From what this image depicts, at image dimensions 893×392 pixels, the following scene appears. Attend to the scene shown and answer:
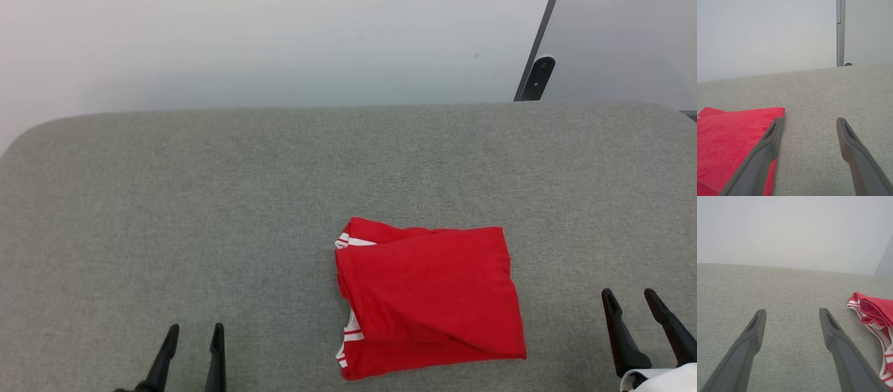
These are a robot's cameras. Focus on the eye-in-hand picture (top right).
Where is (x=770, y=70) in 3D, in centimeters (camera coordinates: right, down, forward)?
(-12.7, -14.2, 70.0)

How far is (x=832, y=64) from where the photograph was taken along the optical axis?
653 mm

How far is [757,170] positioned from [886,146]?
22.2cm

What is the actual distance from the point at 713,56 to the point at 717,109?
1.522 feet

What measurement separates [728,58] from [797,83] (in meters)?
0.464

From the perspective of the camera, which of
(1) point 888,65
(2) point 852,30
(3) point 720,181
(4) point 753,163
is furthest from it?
(2) point 852,30

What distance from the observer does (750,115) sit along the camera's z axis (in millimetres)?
257

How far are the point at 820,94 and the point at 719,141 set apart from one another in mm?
225

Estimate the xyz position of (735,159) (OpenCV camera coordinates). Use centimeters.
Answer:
(-8.2, 8.5, 19.2)

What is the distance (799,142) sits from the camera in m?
0.242

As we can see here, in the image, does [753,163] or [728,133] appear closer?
[753,163]

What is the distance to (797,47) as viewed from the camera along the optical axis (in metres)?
0.621

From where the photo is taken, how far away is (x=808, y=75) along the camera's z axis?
430mm

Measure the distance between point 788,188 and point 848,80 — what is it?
29.2 centimetres

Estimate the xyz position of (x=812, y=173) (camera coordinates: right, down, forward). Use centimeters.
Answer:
(2.6, 11.5, 20.2)

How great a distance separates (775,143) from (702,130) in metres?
0.209

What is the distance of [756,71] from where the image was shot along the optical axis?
71.3 cm

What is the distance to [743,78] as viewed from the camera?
0.499 meters

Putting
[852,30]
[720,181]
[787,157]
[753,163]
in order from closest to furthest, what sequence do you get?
1. [753,163]
2. [720,181]
3. [787,157]
4. [852,30]

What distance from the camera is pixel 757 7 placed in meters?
0.530

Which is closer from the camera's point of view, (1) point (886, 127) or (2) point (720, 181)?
(2) point (720, 181)

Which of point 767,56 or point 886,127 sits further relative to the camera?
point 767,56

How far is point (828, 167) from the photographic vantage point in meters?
0.202
